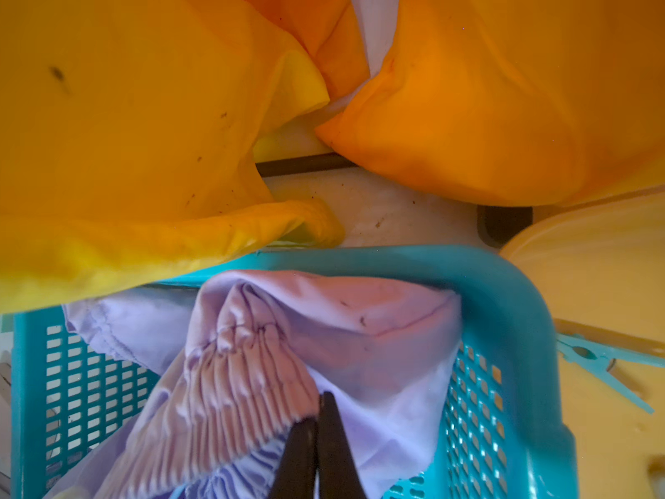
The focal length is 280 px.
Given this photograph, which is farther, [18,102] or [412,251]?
[412,251]

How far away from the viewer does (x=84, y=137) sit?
77 mm

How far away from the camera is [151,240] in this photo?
0.239ft

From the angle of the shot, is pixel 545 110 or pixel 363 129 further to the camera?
pixel 363 129

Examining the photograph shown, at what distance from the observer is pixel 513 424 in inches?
4.17

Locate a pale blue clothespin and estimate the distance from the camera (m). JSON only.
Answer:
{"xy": [608, 364], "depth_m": 0.179}

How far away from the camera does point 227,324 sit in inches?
3.75

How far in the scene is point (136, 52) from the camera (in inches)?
3.44

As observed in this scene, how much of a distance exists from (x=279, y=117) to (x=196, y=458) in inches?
8.87

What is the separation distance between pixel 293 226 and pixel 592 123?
117 millimetres

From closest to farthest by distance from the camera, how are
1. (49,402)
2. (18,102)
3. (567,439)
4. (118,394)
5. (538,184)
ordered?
1. (18,102)
2. (567,439)
3. (538,184)
4. (49,402)
5. (118,394)

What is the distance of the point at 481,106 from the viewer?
132 millimetres

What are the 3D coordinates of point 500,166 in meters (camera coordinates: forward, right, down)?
(0.132, 0.077, -0.036)

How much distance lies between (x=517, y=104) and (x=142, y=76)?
5.47 inches

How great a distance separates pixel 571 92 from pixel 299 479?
0.418ft

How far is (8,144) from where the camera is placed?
6.1 centimetres

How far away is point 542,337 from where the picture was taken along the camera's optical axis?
9.9 centimetres

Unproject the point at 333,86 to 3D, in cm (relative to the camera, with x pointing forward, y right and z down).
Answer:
(24.0, 0.0, -13.1)
